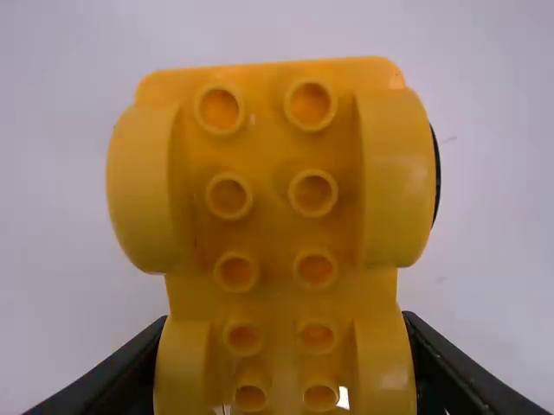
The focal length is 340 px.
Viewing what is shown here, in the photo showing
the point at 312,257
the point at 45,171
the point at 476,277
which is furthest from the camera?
the point at 45,171

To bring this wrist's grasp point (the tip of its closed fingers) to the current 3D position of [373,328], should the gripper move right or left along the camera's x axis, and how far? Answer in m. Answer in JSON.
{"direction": "right", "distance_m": 0.019}

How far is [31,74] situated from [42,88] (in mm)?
13

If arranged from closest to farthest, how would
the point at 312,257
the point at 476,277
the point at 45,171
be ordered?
1. the point at 312,257
2. the point at 476,277
3. the point at 45,171

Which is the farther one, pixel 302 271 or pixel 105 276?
pixel 105 276

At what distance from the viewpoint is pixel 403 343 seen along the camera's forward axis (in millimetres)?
70

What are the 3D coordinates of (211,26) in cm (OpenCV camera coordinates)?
(-4.8, -12.2, 22.2)

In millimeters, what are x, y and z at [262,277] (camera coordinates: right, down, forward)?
(-5, 14, 72)

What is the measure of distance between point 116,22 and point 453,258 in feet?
0.90

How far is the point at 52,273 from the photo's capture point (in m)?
0.25

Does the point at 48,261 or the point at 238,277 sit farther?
the point at 48,261

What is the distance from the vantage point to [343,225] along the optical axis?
67mm

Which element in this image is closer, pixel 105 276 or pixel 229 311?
pixel 229 311

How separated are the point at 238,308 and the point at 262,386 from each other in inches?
0.75

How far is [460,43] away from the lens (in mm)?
206

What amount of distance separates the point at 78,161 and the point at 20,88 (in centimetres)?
6.7

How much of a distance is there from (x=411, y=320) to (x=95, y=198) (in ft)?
0.77

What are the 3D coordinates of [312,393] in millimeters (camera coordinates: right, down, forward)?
(6, 43, 79)

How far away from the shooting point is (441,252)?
218 mm

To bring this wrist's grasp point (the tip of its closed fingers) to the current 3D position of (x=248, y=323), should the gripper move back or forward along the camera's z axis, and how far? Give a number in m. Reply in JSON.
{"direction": "back", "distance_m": 0.022}

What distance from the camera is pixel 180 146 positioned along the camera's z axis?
62mm

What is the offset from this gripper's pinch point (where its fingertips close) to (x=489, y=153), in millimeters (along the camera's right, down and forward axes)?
(128, -70, 115)

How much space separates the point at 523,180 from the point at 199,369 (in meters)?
0.22

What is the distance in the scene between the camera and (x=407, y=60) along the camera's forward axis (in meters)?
0.21

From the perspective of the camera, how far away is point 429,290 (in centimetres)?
22.1

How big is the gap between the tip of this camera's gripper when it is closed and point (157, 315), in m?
0.18

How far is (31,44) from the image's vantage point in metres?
0.24
